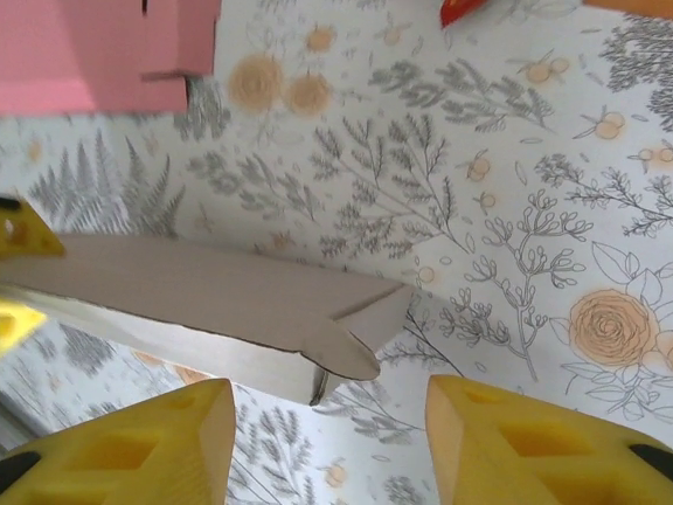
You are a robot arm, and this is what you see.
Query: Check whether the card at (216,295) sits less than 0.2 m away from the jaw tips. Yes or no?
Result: Yes.
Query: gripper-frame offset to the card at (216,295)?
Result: Left 4.3 cm / down 2.9 cm / forward 8.1 cm.
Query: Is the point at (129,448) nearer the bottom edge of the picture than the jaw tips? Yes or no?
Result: Yes.
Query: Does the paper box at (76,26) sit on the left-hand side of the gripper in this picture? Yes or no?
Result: Yes.
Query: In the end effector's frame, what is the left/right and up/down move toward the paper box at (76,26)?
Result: Left 19.3 cm / up 6.2 cm.
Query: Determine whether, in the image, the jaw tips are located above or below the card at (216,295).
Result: Below.
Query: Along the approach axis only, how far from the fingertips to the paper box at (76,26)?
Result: 31.7 cm.
